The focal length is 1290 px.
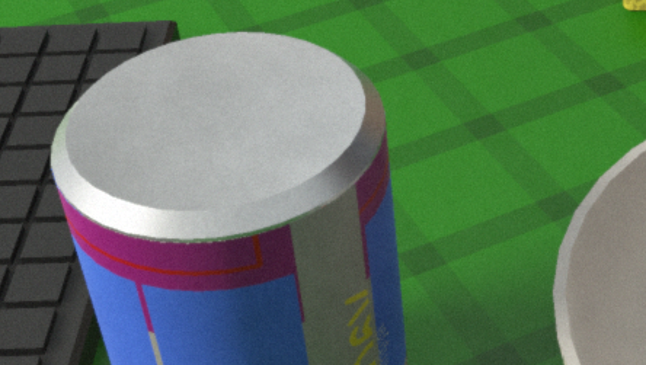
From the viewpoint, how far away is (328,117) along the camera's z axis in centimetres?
28.2

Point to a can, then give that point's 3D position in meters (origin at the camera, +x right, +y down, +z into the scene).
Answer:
(245, 277), at (-0.016, 0.020, 0.268)

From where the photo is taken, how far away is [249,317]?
27.5 centimetres

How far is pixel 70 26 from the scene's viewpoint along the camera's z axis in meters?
0.508

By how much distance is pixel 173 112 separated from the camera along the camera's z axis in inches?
11.36

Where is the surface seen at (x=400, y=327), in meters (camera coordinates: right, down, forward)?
(0.019, 0.036, 0.319)

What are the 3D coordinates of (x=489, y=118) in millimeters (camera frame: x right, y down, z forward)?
(60, -23, 458)

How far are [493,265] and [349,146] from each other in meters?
0.139

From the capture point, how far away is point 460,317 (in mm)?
383

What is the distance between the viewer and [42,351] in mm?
369

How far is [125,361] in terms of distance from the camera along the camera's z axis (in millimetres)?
299

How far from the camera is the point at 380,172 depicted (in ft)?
0.925
